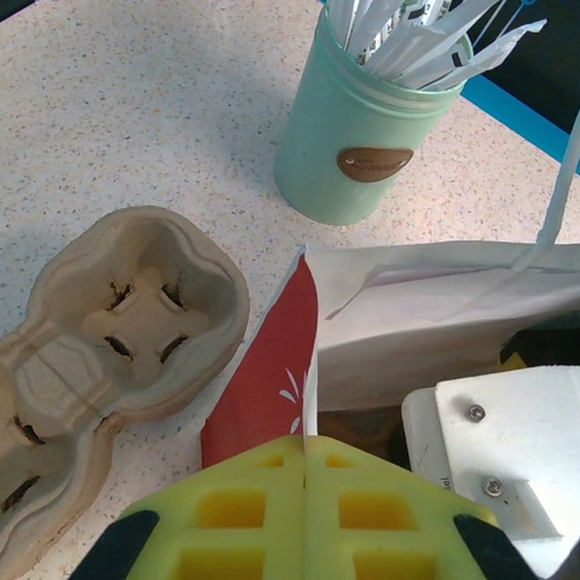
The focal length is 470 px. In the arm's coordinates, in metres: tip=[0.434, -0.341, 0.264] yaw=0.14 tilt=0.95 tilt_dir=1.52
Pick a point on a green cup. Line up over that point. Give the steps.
Green cup: at (355, 127)
Where the gripper would land: (208, 499)
Offset right in the image ≈ 0.067 m
Offset up in the image ≈ 0.226 m
Image right, in the arm's axes = (cos(yaw), sin(yaw)) = (cos(0.14), sin(0.14)) = (0.990, 0.140)
Image up, in the arm's axes = (-sin(yaw), cos(yaw)) = (-0.140, 0.990)
Move = offset right × image right + offset up × image up = 0.067 × (0.990, 0.140) + 0.226 × (-0.140, 0.990) = (0.035, 0.233) m
New position = tip + move = (0.434, -0.341) + (0.035, 0.233) = (0.469, -0.108) m
Length of the move = √(0.035² + 0.233²) = 0.236 m
Lined up before the move (within 0.02 m)? 0.236 ≥ 0.02, so no
